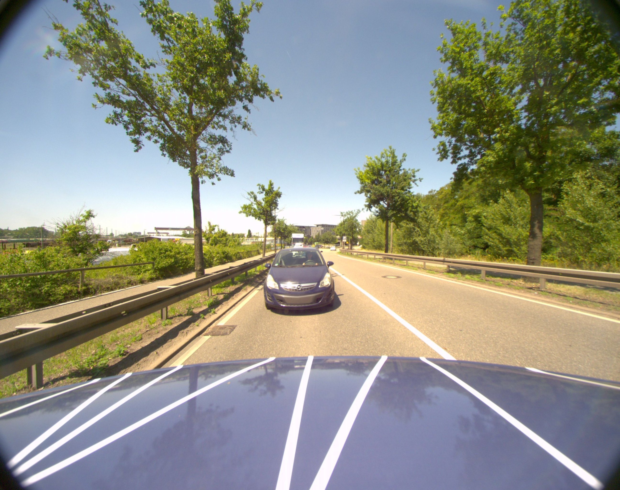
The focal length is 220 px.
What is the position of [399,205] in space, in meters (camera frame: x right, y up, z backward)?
(7.20, 3.45, -17.75)

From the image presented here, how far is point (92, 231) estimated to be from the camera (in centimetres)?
1283

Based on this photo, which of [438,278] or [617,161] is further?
[617,161]

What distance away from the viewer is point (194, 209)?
6.67 metres

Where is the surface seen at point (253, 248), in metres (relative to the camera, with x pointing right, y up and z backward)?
(-8.72, -0.21, -32.95)

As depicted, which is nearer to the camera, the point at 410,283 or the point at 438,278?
the point at 410,283

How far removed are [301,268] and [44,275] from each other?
6839 millimetres

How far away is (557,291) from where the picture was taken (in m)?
6.65

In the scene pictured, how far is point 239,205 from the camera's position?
17.8 metres

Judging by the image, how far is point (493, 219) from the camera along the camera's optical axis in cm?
1687

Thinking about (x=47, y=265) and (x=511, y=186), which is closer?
(x=47, y=265)

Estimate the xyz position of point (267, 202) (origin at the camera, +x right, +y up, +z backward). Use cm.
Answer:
(-351, 360, -1748)

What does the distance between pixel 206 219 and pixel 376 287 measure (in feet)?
72.5

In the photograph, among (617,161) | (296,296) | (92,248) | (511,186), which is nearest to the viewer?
(296,296)

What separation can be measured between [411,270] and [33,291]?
14.2 meters

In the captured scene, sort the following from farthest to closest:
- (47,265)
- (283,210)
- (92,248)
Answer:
(283,210)
(92,248)
(47,265)

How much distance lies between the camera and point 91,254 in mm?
13509

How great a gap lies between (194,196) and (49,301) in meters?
4.38

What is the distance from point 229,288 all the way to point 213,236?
16.4m

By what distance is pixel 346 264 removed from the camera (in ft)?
58.4

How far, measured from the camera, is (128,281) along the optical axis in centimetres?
815

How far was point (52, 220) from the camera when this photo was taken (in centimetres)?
1147

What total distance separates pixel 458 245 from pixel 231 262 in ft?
71.3
